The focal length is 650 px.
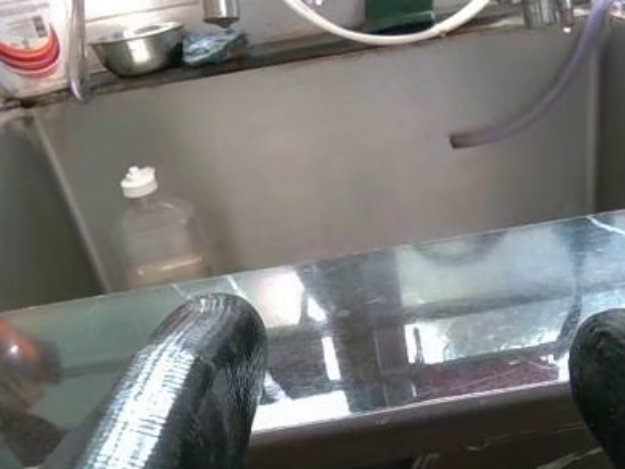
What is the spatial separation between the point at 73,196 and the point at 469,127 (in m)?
0.381

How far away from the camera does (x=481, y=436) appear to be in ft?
0.445

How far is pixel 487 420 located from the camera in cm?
13.4

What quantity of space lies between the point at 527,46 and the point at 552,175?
129 millimetres

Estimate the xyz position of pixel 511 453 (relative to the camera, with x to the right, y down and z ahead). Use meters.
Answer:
(0.045, 0.050, 0.138)

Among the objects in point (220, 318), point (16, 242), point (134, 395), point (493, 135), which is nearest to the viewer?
point (134, 395)

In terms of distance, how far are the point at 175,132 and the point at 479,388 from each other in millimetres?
526

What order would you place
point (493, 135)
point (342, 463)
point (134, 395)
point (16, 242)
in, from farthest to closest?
1. point (493, 135)
2. point (16, 242)
3. point (342, 463)
4. point (134, 395)

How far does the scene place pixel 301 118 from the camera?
0.611 m

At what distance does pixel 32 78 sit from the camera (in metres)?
0.595

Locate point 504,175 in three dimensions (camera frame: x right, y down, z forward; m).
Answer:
(0.190, -0.058, 0.626)

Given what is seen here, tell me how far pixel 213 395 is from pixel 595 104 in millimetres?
590

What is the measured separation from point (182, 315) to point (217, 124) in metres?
0.537

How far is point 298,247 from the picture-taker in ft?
2.185

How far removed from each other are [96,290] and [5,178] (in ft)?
0.493

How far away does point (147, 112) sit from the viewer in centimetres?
61.0

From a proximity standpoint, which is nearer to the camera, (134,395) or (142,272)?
(134,395)

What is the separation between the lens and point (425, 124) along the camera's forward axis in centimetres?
60.9

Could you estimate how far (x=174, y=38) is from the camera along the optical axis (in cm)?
60.0

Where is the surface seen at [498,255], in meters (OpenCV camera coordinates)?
(0.054, 0.006, 0.181)

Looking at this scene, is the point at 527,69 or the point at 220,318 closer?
the point at 220,318

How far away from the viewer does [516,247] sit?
0.601ft

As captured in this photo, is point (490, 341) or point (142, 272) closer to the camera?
point (490, 341)
